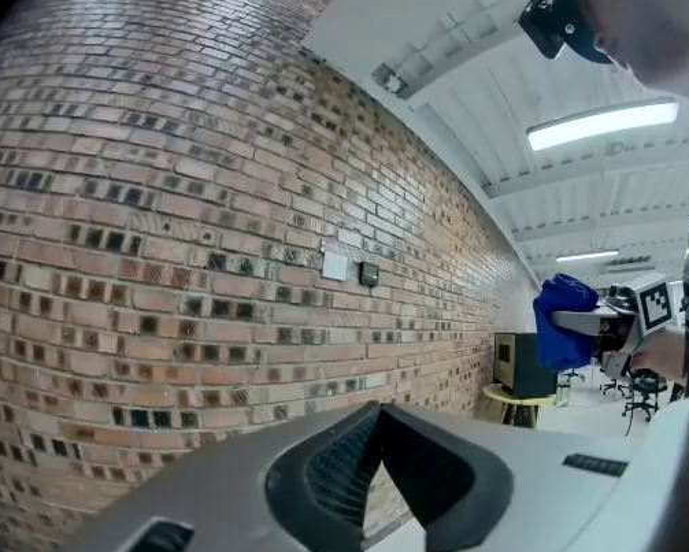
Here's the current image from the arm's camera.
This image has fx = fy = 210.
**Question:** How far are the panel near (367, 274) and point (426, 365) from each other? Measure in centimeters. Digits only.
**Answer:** 61.3

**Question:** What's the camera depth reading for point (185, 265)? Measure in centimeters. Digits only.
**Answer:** 48.4

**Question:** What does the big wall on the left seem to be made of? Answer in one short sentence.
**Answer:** The wall seems to be made of bricks.

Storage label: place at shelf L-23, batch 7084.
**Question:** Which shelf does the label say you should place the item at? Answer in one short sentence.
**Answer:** The label says to place it at shelf L-23.

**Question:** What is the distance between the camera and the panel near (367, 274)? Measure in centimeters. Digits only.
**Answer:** 80.2

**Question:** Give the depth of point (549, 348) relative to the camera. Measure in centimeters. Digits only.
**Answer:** 20.7

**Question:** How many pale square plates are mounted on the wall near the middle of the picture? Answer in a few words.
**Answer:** Just one

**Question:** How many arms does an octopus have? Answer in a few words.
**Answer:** Eight arms

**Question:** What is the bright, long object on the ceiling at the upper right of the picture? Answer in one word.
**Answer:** Light

